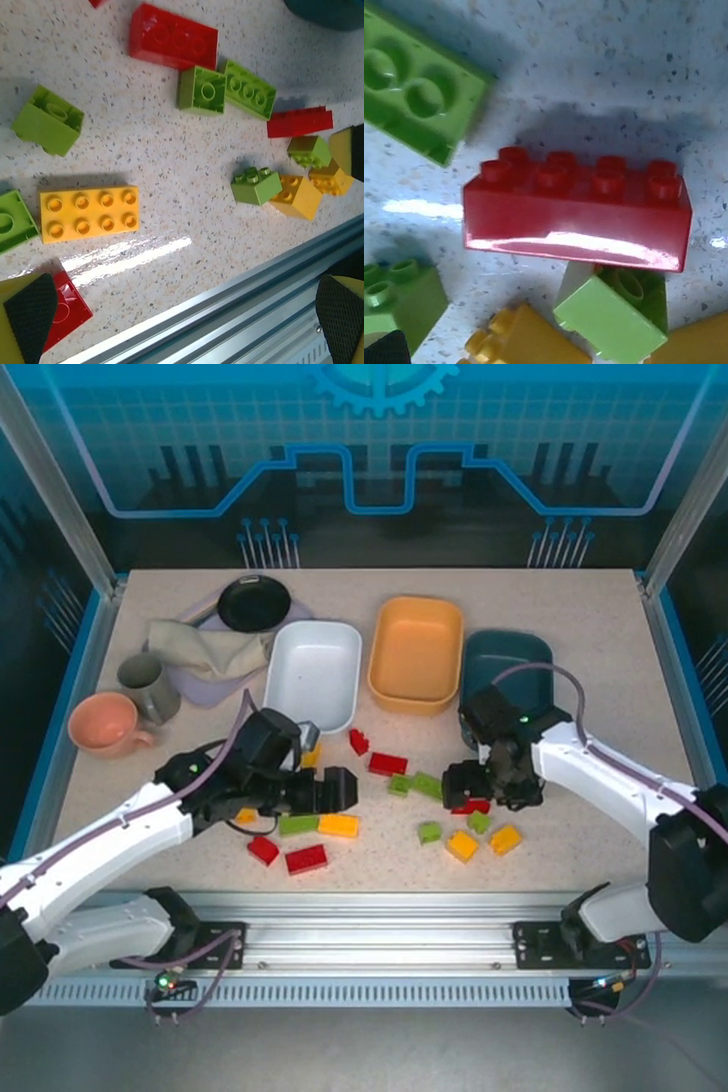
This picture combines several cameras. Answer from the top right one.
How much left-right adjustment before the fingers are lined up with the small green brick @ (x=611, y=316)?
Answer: Approximately 0.1 inches right.
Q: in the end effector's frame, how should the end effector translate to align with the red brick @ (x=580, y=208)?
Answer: It needs 0.2 inches left and 0.7 inches up.
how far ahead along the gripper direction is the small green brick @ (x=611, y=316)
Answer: The small green brick @ (x=611, y=316): 1.2 inches.
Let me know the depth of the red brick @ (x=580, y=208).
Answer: Somewhere near 4.5 inches.
